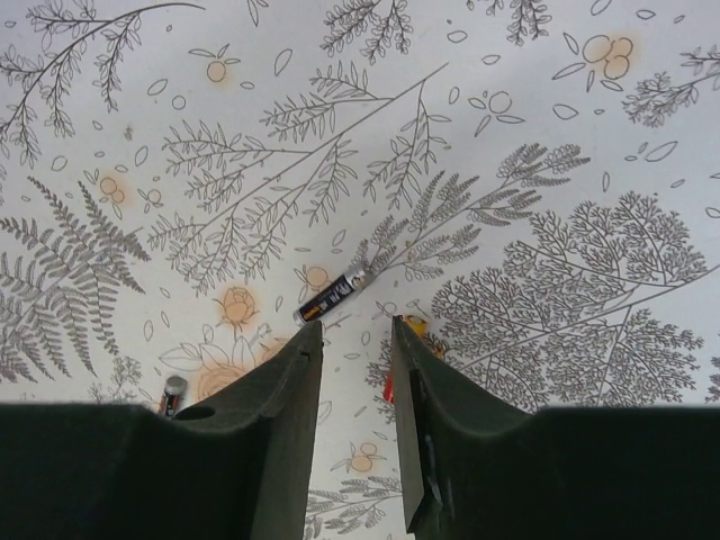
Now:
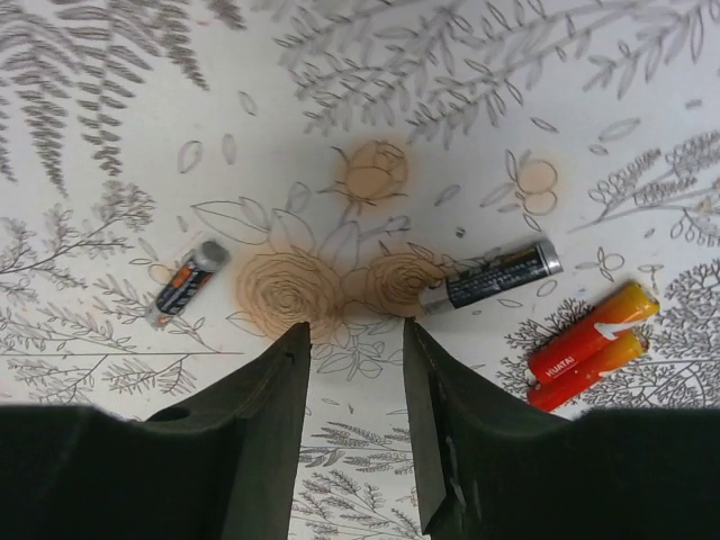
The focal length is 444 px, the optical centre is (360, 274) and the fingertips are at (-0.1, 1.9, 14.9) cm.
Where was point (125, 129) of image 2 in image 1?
[114, 327]
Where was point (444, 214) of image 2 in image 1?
[283, 314]
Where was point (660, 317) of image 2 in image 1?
[444, 332]
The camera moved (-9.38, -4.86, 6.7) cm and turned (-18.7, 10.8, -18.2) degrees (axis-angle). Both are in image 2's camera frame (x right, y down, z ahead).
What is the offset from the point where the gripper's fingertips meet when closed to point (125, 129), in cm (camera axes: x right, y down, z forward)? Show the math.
Match in image 1: (114, 327)
Lens distortion: small
With the camera's turn undone = (114, 327) rotated by (18.7, -10.8, 18.2) degrees = (-5, 68)
Parallax in x = -5 - 125 = -130 px
Pixels from centre = -5 - 360 = -365 px
Depth = (focal length × move right - pixels from centre × move ahead) / parallax = (444 × (-9.38) - (-365) × 6.7) / (-130) = (-4164.72 - (-2445.5)) / (-130) = -1719.22 / (-130) = 13.2 cm
Right of the camera = (x - centre x) × depth / focal length = (125 - 360) × 13.2 / 444 = -7.0 cm
Down from the camera = (y - centre y) × depth / focal length = (129 - 274) × 13.2 / 444 = -4.3 cm
Offset = (right, down, depth) - fingertips = (-7.0, -4.3, 13.2) - (-0.1, 1.9, 14.9) = (-6.9, -6.2, -1.7) cm
Would closing now pinch that exact spot? no
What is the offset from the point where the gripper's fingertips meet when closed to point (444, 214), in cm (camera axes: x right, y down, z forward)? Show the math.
Match in image 1: (283, 314)
Lens distortion: small
With the camera's turn undone = (283, 314) rotated by (18.7, -10.8, 18.2) degrees = (204, 124)
Parallax in x = 204 - 444 = -240 px
Pixels from centre = 204 - 360 = -156 px
Depth = (focal length × move right - pixels from centre × move ahead) / parallax = (444 × (-9.38) - (-156) × 6.7) / (-240) = (-4164.72 - (-1045.2)) / (-240) = -3119.52 / (-240) = 13.0 cm
Right of the camera = (x - centre x) × depth / focal length = (444 - 360) × 13.0 / 444 = 2.5 cm
Down from the camera = (y - centre y) × depth / focal length = (214 - 274) × 13.0 / 444 = -1.8 cm
Offset = (right, down, depth) - fingertips = (2.5, -1.8, 13.0) - (-0.1, 1.9, 14.9) = (2.6, -3.7, -1.9) cm
Would closing now pinch that exact spot? no
